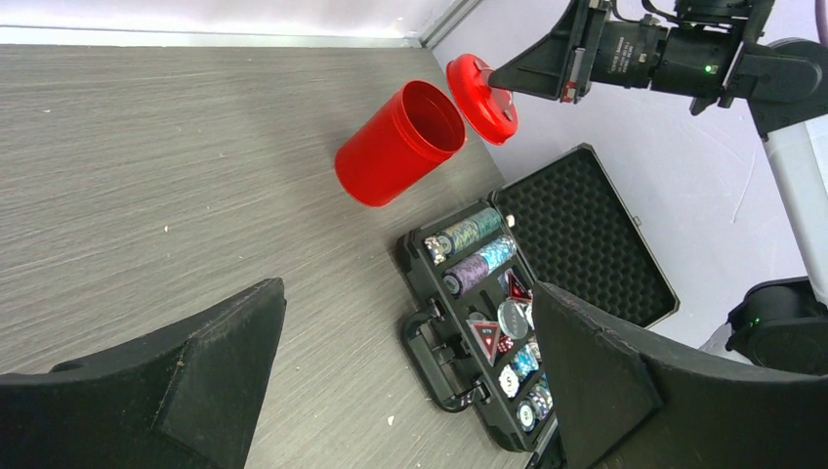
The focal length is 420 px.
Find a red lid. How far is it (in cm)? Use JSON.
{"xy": [484, 103], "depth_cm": 44.3}
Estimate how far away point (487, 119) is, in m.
0.443
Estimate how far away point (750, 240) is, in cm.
68.2
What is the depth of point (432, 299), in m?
0.553
